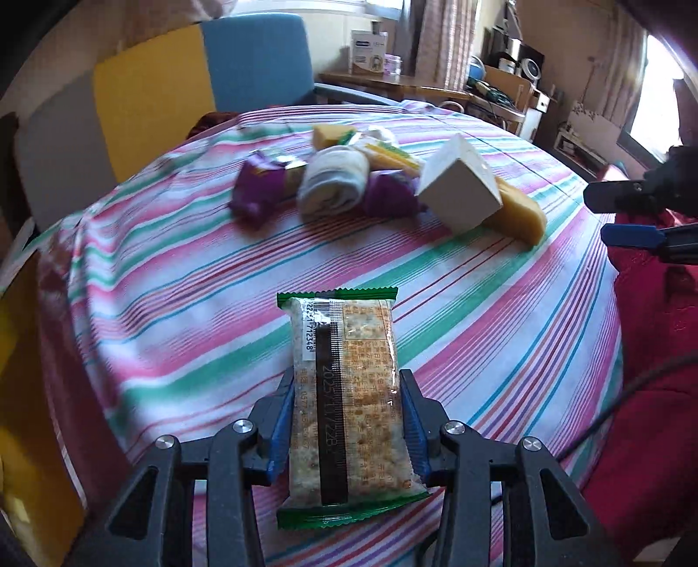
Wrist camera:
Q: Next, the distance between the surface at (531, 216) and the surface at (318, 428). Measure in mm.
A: approximately 237 millimetres
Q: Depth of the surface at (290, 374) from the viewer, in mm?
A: approximately 108 millimetres
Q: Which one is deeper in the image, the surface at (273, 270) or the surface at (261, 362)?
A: the surface at (273, 270)
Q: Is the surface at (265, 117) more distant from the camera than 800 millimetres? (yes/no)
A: no
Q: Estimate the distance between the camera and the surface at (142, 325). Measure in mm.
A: approximately 139 millimetres
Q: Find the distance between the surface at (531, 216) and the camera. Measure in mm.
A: approximately 190 millimetres
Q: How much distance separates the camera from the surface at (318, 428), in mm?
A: approximately 94 millimetres
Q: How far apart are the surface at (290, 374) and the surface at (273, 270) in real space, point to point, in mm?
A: approximately 88 millimetres
